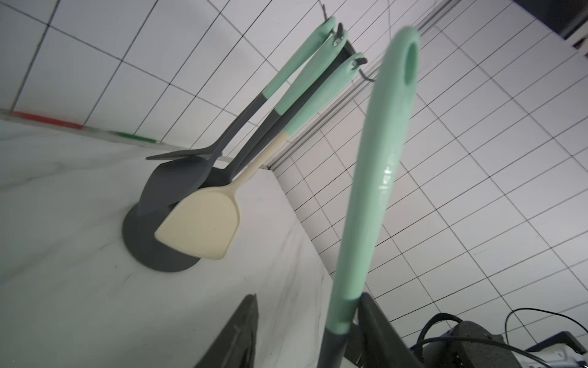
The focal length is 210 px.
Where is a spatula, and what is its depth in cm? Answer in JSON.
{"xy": [199, 228], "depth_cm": 28.7}
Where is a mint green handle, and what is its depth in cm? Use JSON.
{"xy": [395, 88], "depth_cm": 6.1}
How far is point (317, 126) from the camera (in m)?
0.81
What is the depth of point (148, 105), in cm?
42.5
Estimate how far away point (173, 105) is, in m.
0.46
